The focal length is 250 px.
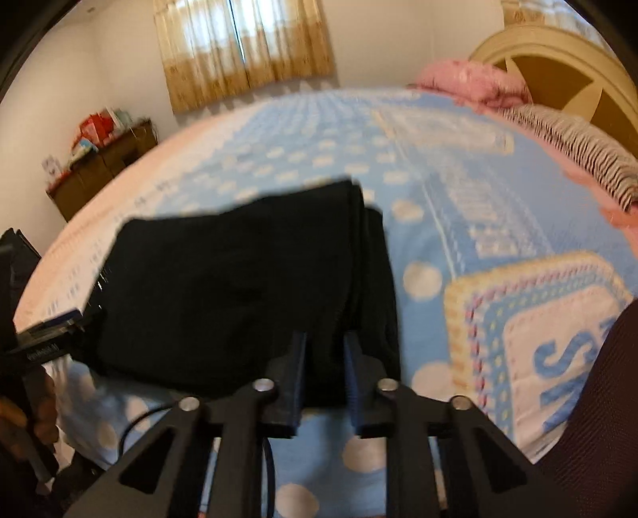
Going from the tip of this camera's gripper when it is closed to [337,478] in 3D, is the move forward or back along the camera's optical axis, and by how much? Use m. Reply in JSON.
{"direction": "back", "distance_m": 0.034}

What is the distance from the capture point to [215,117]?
3.612 ft

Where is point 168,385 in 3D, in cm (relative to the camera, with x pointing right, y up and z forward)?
(-9.6, -7.2, 12.0)

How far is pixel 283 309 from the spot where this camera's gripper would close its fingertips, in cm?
2.9

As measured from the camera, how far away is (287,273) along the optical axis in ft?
0.51

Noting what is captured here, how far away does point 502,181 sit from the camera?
24.2 centimetres

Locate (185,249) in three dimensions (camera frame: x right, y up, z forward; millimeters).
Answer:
(-118, 19, 189)

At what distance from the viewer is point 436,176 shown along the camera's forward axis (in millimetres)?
254

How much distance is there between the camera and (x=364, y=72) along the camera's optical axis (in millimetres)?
1575

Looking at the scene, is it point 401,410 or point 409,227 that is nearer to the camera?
point 401,410

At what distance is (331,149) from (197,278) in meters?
0.29

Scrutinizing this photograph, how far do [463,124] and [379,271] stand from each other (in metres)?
0.55

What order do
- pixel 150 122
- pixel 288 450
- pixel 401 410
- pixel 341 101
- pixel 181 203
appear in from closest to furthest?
pixel 401 410 < pixel 288 450 < pixel 181 203 < pixel 341 101 < pixel 150 122

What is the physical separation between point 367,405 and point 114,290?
0.23 meters

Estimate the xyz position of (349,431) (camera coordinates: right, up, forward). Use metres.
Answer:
(0.016, -0.090, 0.115)

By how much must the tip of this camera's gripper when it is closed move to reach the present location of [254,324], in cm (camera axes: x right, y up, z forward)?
(-4.0, 0.5, 1.0)

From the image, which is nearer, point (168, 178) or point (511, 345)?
point (511, 345)

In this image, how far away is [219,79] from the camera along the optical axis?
1.51 metres

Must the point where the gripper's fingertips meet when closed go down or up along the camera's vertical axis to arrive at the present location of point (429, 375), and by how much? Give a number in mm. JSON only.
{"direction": "down", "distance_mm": 25}

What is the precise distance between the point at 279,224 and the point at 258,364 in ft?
0.35

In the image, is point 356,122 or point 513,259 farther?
point 356,122

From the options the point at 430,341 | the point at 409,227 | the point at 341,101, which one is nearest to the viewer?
the point at 430,341

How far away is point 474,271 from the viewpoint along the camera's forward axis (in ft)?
0.53

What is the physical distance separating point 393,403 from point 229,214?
0.20m

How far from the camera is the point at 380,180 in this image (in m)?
0.26

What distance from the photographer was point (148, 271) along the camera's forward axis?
6.97 inches

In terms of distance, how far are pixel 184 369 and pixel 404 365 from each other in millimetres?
132
